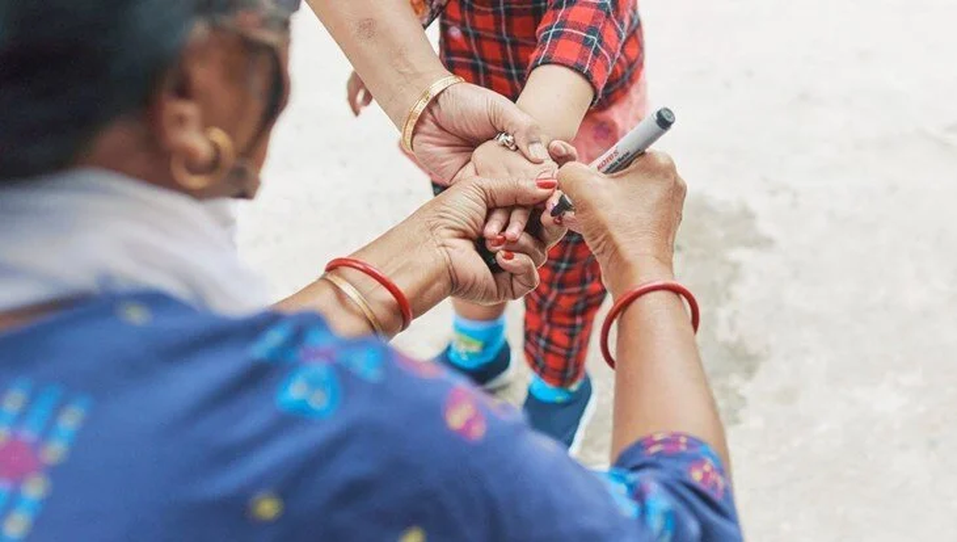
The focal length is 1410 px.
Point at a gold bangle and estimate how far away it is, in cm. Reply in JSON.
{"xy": [424, 105], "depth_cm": 104.5}
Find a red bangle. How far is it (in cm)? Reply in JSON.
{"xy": [637, 295], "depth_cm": 85.9}
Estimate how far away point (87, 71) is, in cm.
61.2
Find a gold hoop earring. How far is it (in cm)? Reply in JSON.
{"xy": [219, 168], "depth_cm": 66.3}
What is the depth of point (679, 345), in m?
0.824
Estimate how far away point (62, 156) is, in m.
0.627
